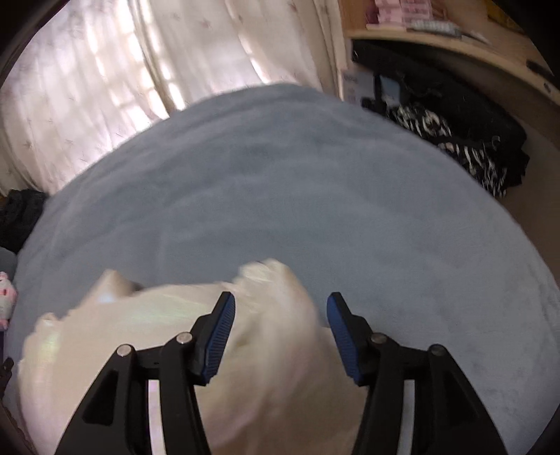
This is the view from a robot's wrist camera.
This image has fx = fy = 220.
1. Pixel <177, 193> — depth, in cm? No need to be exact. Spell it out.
thirty-four centimetres
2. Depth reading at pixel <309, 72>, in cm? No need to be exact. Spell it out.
seventy-five centimetres
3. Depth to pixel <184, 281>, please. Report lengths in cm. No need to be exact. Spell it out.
twenty-three centimetres
